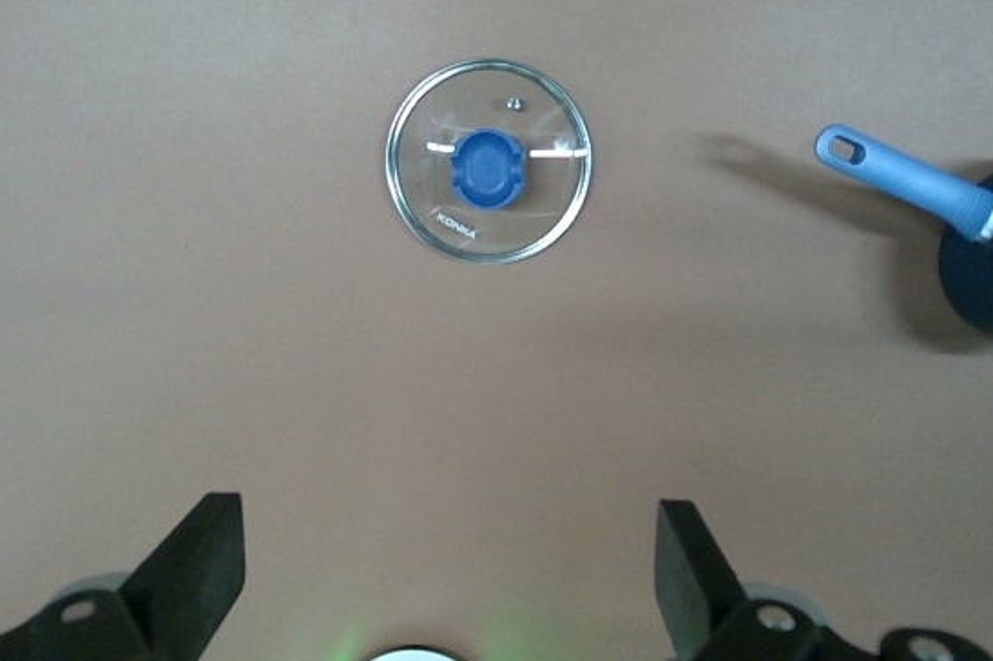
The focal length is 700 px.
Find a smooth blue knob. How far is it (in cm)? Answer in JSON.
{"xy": [486, 156], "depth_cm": 54.7}
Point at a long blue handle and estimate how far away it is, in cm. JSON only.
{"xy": [973, 210], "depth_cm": 51.9}
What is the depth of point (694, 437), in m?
0.656
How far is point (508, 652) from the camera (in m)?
0.710
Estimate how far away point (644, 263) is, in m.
0.619
